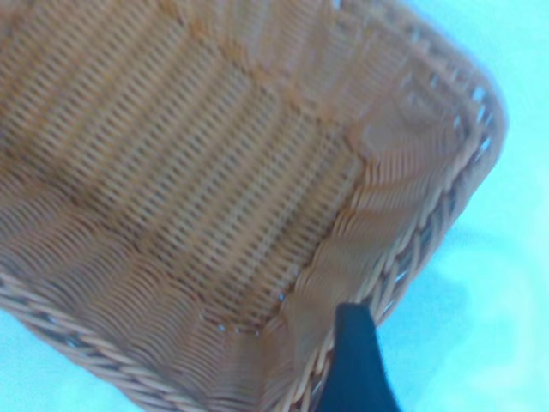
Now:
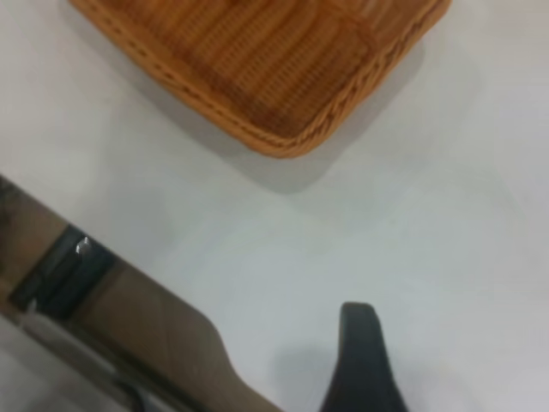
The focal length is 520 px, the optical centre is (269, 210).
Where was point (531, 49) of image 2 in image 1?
out of view
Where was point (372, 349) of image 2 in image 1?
on the gripper
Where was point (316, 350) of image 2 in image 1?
out of view
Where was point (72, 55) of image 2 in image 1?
out of view
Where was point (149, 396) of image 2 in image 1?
out of view
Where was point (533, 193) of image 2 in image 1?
out of view
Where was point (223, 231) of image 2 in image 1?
out of view
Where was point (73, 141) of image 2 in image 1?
out of view
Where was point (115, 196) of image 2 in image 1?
out of view
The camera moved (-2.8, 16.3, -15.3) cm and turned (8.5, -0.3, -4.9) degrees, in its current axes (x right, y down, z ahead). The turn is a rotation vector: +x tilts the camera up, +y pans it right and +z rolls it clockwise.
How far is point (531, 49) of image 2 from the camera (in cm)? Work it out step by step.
Match in image 1: out of view, so can't triangulate
Depth: about 47.0 cm
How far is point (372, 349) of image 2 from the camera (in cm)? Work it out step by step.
Match in image 1: it moves with the camera, so can't triangulate
Depth: about 10.1 cm
